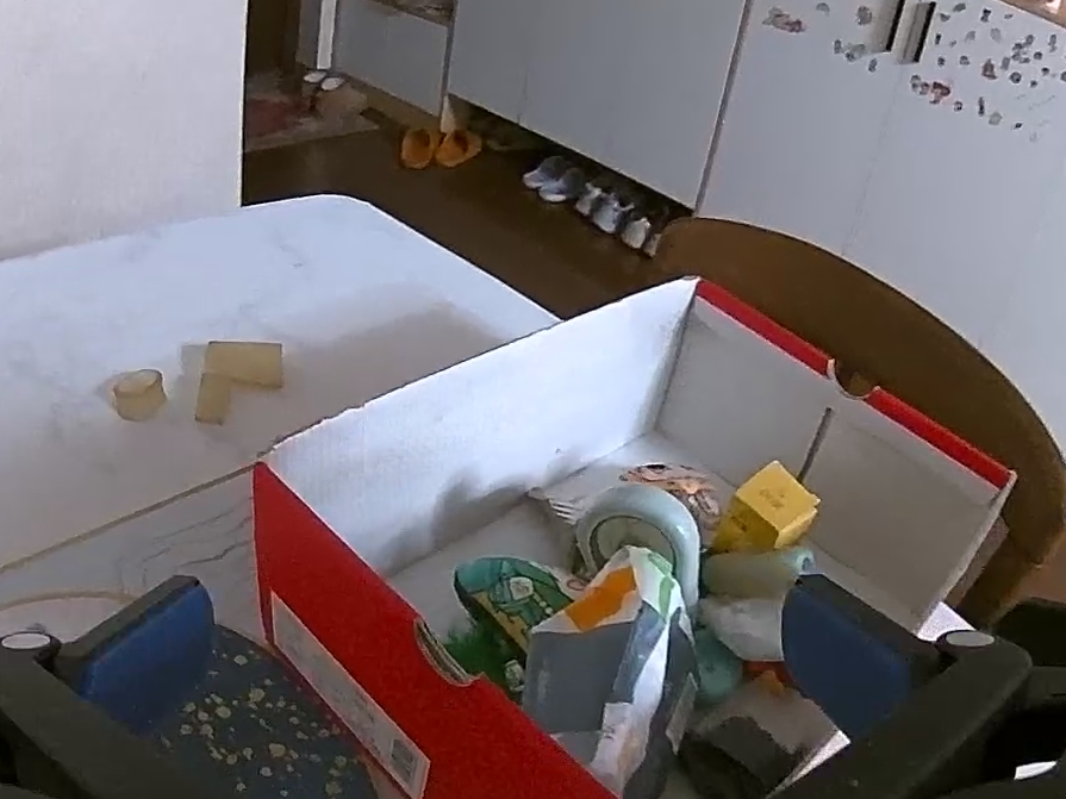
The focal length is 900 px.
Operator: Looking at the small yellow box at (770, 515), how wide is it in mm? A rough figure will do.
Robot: About 43mm
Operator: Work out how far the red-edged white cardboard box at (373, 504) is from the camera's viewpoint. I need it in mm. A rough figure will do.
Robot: About 389mm
